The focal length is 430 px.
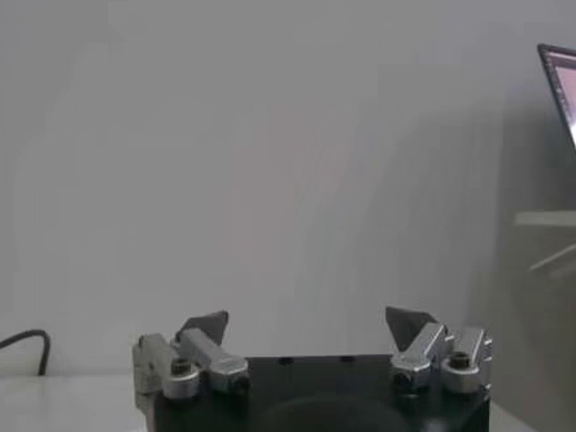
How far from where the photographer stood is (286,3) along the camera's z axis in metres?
0.60

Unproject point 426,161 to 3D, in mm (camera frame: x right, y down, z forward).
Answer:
(208, -82, 641)

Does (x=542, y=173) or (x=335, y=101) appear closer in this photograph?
(x=335, y=101)

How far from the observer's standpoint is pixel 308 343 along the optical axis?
1.955 feet

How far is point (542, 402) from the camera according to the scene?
670 millimetres

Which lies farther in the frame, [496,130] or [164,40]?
[496,130]

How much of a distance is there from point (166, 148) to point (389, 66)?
0.34 m

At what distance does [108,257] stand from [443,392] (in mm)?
492

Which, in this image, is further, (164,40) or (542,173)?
(542,173)

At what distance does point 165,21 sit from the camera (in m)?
0.56

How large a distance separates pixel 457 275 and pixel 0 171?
0.64 metres

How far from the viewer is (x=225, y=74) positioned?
58.0 centimetres

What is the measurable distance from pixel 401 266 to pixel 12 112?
0.55 metres

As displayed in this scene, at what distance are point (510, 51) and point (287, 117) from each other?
1.273ft

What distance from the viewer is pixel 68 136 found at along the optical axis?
537 mm

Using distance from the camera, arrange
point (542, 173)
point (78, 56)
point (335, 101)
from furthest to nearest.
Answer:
point (542, 173) → point (335, 101) → point (78, 56)

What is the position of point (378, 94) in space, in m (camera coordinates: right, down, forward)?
(0.132, -0.178, 0.627)

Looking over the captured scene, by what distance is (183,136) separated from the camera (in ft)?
1.86

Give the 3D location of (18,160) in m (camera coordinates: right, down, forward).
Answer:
(-0.328, -0.068, 0.525)

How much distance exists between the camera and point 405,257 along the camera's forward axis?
2.066ft

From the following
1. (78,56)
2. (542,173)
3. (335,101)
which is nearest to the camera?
(78,56)

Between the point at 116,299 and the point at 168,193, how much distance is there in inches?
5.87

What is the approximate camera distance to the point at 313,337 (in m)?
0.60
